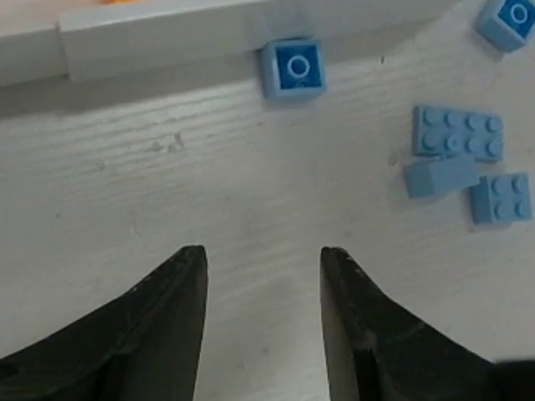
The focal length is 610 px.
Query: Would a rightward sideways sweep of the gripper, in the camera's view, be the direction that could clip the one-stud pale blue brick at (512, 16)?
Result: yes
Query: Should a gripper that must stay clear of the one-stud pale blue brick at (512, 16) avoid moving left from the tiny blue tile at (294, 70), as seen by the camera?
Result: no
